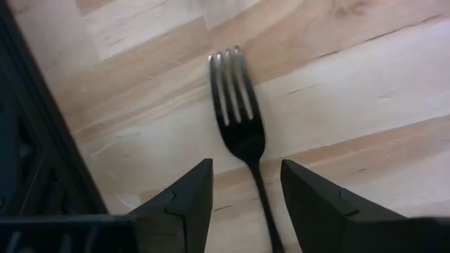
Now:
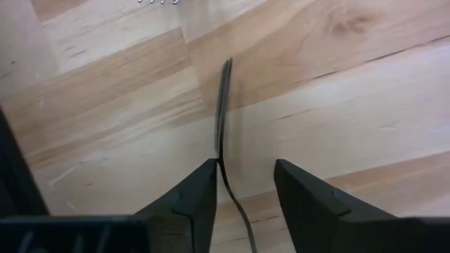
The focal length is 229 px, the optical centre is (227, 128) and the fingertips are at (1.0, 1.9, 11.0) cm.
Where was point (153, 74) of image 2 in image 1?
[180, 58]
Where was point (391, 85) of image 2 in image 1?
[386, 60]
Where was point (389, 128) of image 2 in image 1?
[384, 98]
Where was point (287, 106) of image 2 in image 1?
[294, 83]
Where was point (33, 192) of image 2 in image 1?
[80, 162]
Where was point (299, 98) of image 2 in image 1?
[305, 75]
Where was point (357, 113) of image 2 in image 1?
[355, 86]
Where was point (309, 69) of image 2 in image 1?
[314, 49]
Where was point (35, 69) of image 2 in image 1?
[80, 58]
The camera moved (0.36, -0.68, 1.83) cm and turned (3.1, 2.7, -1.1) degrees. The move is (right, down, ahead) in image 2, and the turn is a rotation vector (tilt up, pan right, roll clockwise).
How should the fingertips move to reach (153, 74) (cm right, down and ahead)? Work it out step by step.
Same point in image 1: (180, 58)
Lens distortion: small
Without the rotation = (180, 58) rotated by (-3.1, -2.7, 1.1) degrees = (171, 70)
Shift in x = 171 − 153 = 18 px
Pixels from centre = 171 − 227 = -56 px
Depth = (focal length × move right − pixels from centre × move ahead) / shift = (229 × 0.36 − (-56) × 1.83) / 18 = (82.44 − (-102.48)) / 18 = 184.92 / 18 = 10.3 cm
Right of the camera = (x − centre x) × depth / focal length = (153 − 227) × 10.3 / 229 = -3.3 cm
Down from the camera = (y − centre y) × depth / focal length = (74 − 128) × 10.3 / 229 = -2.4 cm
From the fingertips = (right, down, depth) − fingertips = (-3.3, -2.4, 10.3) − (1.0, 1.9, 11.0) = (-4.3, -4.3, -0.7) cm
Between the fingers? no
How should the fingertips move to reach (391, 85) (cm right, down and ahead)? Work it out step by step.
Same point in image 1: (386, 60)
Lens distortion: small
Without the rotation = (386, 60) rotated by (-3.1, -2.7, 1.1) degrees = (370, 78)
Shift in x = 370 − 391 = -21 px
Pixels from centre = 370 − 227 = 143 px
Depth = (focal length × move right − pixels from centre × move ahead) / shift = (229 × 0.36 − 143 × 1.83) / (-21) = (82.44 − 261.69) / (-21) = -179.25 / (-21) = 8.5 cm
Right of the camera ≈ 6.2 cm
Down from the camera ≈ -1.6 cm
From the fingertips = (right, down, depth) − fingertips = (6.2, -1.6, 8.5) − (1.0, 1.9, 11.0) = (5.2, -3.5, -2.5) cm
Between the fingers? no
